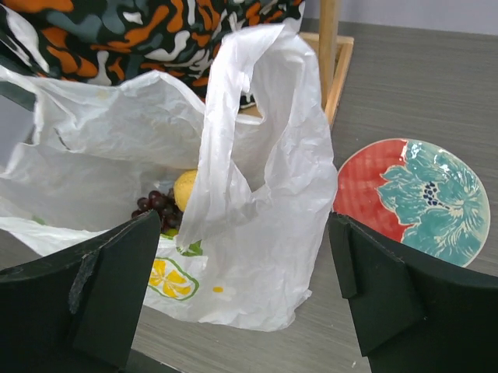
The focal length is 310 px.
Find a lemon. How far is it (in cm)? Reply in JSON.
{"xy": [185, 186], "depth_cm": 42.7}
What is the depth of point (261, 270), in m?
0.306
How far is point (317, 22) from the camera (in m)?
0.620
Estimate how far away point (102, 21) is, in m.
0.291
